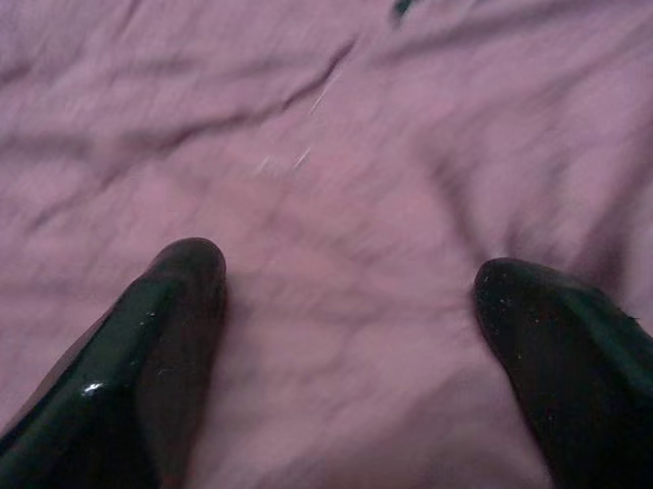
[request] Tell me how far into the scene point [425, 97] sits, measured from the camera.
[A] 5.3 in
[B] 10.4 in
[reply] [A]
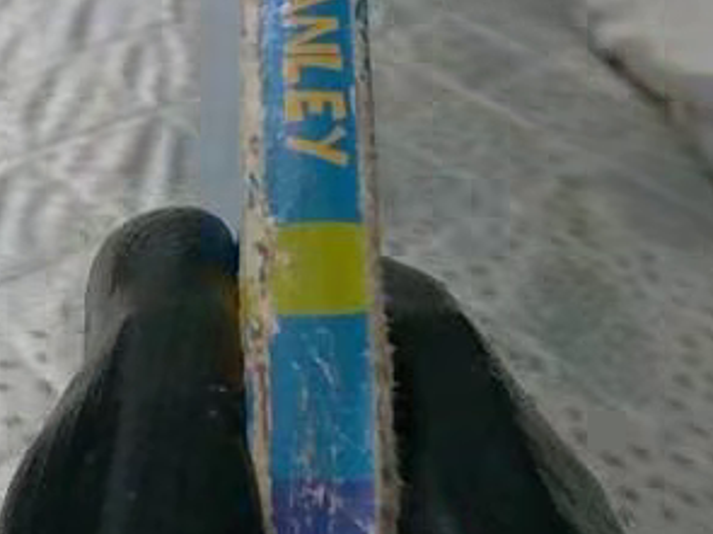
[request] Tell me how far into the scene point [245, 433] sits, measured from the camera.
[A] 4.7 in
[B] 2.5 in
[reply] [B]
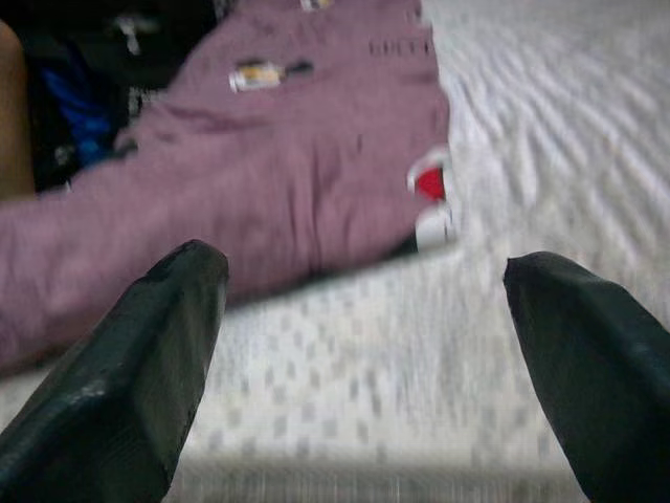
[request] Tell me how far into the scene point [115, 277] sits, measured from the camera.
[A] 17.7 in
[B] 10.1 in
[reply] [B]
